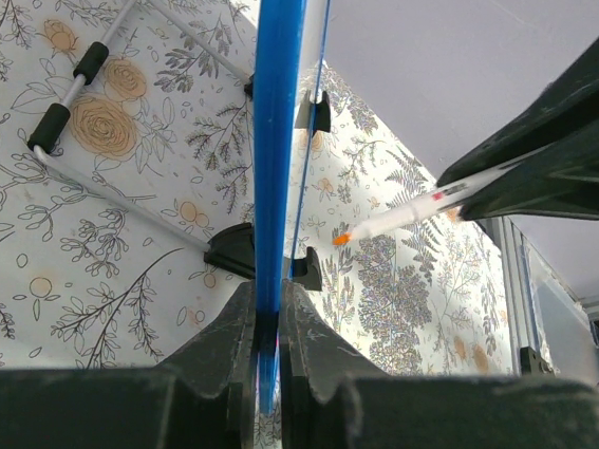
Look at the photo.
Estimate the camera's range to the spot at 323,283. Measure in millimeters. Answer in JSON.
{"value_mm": 324}

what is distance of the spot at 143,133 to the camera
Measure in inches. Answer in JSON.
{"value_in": 10.2}

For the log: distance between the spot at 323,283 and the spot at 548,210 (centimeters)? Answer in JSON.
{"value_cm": 15.9}

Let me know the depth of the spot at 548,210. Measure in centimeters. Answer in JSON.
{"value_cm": 20.4}

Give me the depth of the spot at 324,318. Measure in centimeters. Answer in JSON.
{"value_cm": 31.4}

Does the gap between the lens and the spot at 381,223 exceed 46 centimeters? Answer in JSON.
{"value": false}

